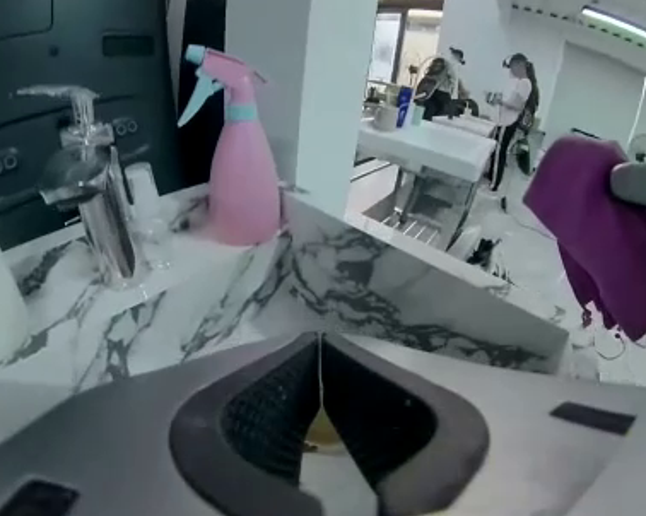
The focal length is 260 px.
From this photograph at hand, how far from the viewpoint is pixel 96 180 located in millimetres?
152

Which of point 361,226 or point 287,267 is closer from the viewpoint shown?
point 361,226

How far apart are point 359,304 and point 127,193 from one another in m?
0.275

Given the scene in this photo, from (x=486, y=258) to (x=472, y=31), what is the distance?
438.7 cm

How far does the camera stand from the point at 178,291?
23.7 cm

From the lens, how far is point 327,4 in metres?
0.285

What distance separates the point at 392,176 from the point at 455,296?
1484 millimetres

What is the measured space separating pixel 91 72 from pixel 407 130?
1.019m

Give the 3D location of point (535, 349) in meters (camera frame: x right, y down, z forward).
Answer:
(0.195, 0.092, 0.202)

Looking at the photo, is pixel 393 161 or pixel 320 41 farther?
pixel 393 161

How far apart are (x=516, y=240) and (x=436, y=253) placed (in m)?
2.462

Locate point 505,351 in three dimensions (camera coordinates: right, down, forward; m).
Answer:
(0.175, 0.097, 0.224)

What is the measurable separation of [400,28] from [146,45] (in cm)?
543.8

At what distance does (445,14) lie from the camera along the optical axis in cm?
297.3

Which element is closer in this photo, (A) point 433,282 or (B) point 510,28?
(A) point 433,282

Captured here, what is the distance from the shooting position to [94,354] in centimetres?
18.7

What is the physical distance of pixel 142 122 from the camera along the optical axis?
1.358 feet

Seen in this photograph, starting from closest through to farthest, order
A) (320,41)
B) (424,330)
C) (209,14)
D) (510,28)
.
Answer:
(424,330) < (320,41) < (209,14) < (510,28)

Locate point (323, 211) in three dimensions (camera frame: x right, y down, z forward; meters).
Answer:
(0.001, -0.053, 0.290)

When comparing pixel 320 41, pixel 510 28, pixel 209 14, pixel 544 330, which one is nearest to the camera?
pixel 544 330

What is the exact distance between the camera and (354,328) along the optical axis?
34.8cm

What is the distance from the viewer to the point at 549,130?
3.124m

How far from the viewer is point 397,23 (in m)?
3.609
